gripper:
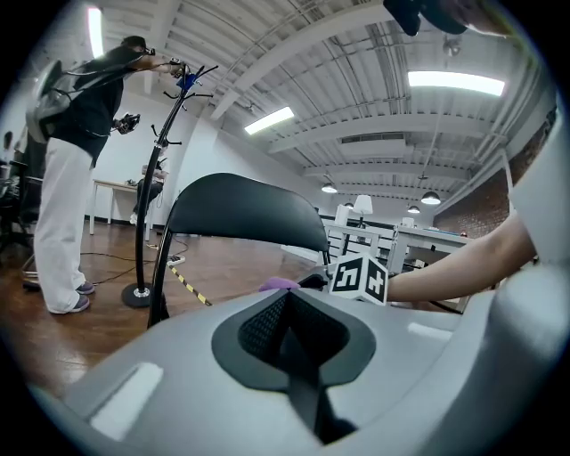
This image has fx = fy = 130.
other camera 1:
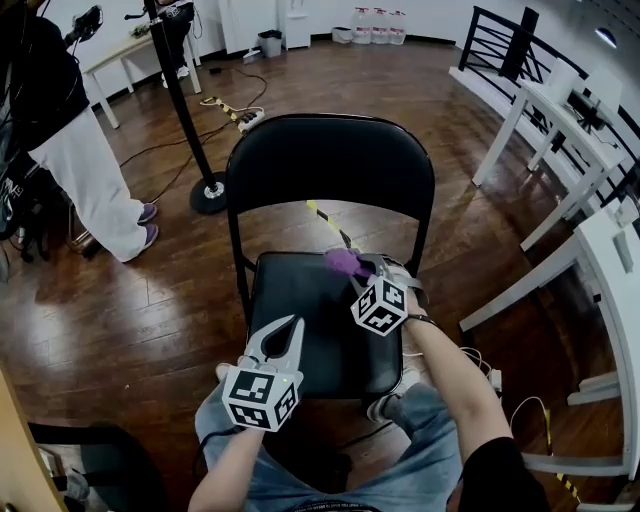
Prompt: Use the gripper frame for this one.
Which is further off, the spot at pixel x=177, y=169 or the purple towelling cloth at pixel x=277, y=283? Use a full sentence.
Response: Comparing the purple towelling cloth at pixel x=277, y=283 and the spot at pixel x=177, y=169, the more distant object is the spot at pixel x=177, y=169.

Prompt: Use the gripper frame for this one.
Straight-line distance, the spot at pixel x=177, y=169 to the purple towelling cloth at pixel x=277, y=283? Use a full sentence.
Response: The distance of the spot at pixel x=177, y=169 from the purple towelling cloth at pixel x=277, y=283 is about 125 inches.

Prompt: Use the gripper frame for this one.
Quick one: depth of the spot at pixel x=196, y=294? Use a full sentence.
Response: The range from the camera to the spot at pixel x=196, y=294 is 34 inches.

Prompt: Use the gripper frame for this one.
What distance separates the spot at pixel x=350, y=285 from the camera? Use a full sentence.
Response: The camera depth at the spot at pixel x=350, y=285 is 7 inches.

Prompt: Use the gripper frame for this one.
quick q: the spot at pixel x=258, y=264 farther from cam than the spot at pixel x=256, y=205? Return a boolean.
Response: true

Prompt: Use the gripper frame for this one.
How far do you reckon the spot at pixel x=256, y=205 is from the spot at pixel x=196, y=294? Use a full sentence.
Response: The distance of the spot at pixel x=256, y=205 from the spot at pixel x=196, y=294 is about 39 inches.

